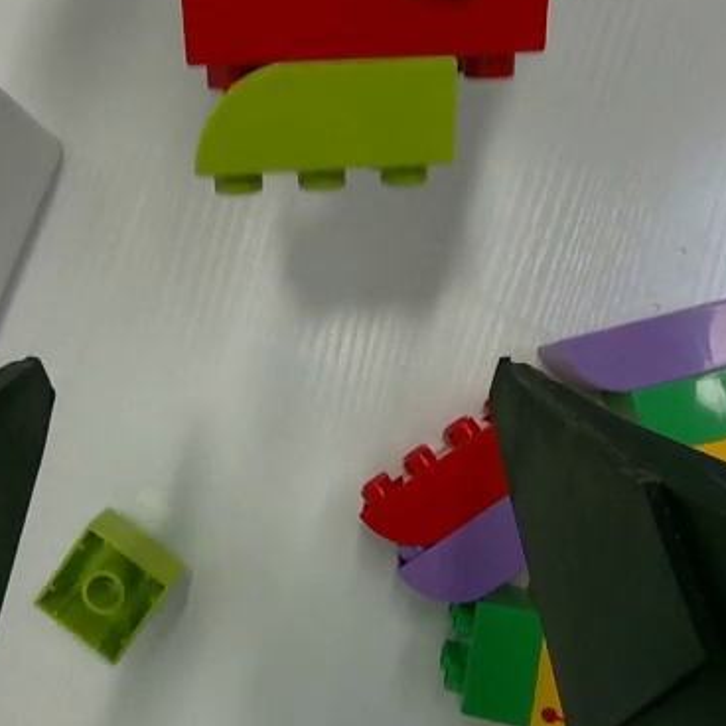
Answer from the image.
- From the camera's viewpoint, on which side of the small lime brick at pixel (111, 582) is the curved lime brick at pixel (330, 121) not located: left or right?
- left
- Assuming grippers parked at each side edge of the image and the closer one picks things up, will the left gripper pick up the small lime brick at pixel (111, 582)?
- yes
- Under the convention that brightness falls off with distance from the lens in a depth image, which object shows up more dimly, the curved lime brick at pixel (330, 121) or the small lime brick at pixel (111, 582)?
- the small lime brick
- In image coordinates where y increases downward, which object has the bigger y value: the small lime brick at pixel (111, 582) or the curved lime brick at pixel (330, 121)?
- the small lime brick
